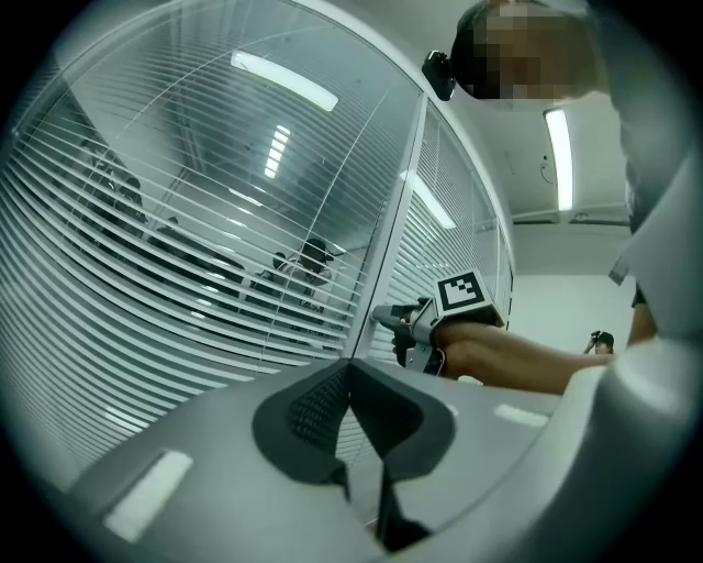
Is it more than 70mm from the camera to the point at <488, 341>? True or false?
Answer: true
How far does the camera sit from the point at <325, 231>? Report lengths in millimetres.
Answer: approx. 302mm
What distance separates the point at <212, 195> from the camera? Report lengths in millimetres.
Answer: approx. 188mm
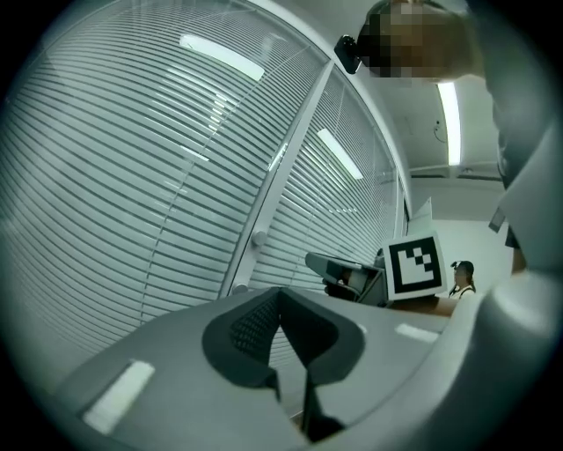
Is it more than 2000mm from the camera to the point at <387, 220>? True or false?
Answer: false
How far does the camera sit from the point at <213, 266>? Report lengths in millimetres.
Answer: approx. 276mm
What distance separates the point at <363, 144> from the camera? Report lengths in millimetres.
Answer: approx. 772mm
